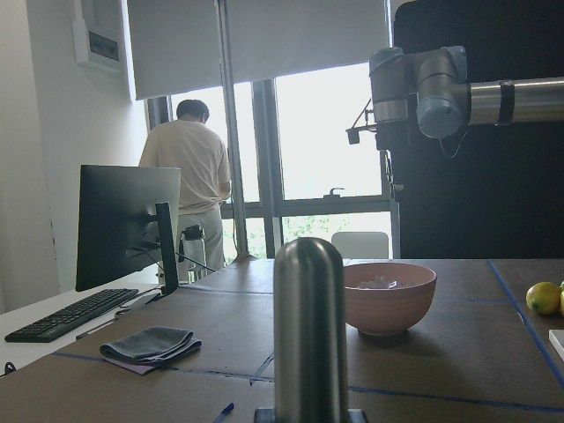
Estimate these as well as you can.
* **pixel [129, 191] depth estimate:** 113.8 cm.
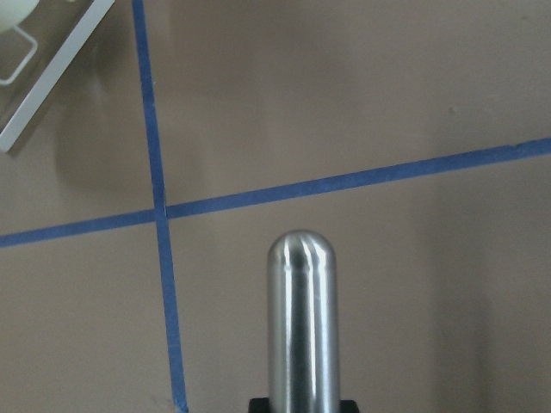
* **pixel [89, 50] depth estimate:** 31.9 cm.
